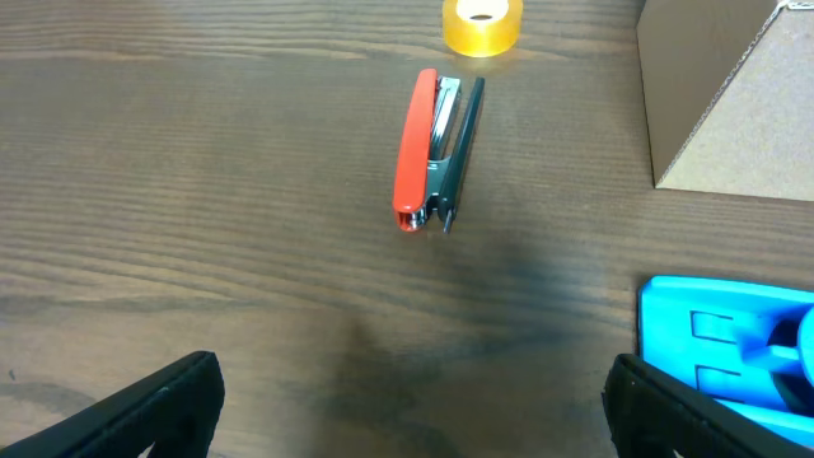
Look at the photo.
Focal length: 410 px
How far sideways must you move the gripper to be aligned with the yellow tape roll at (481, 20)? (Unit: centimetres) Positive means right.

+4.5

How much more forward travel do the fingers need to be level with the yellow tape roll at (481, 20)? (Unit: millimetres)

216

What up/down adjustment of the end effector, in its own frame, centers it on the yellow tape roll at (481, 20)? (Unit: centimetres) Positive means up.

+7.7

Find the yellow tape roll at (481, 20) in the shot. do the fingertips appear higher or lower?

lower

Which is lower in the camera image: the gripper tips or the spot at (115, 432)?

the spot at (115, 432)

